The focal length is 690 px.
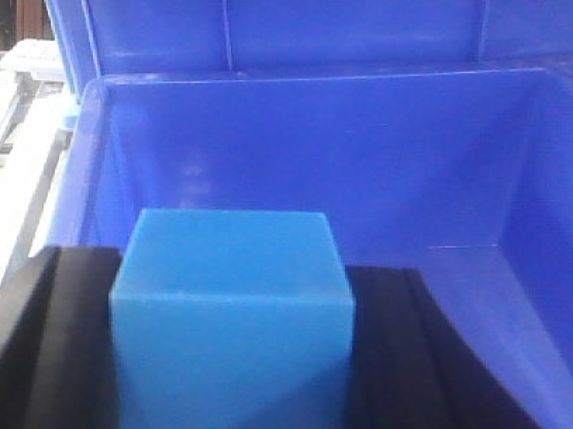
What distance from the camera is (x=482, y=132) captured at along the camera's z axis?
546mm

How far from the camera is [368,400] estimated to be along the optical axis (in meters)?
0.089

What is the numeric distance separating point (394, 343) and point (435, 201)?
1.625 ft

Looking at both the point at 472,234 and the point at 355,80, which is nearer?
the point at 355,80

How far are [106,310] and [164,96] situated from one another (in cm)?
41.7

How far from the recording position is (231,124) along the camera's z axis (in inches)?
20.40

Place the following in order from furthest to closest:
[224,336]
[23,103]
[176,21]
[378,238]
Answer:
1. [23,103]
2. [378,238]
3. [176,21]
4. [224,336]

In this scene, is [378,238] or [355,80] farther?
[378,238]

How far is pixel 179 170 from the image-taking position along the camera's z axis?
1.762 feet

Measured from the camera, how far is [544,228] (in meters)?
0.540

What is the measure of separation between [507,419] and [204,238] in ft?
0.172

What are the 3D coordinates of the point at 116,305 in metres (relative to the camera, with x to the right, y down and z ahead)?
(-0.024, 0.013, 0.099)

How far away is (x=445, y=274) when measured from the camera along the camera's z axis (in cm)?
58.4

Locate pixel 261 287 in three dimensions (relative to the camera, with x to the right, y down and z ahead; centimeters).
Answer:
(-0.4, 1.0, 10.1)

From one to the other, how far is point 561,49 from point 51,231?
406 millimetres

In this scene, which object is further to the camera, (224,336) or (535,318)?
(535,318)

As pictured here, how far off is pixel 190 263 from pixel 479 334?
1.522 feet

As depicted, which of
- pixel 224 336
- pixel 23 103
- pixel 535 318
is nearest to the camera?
pixel 224 336

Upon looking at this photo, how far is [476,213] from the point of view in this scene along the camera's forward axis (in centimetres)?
59.1

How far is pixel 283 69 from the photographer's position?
0.517 metres

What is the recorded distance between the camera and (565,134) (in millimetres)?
502

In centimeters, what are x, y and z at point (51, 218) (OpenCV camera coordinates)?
(-12.6, 0.3, 36.5)

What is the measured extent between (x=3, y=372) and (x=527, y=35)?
528 millimetres
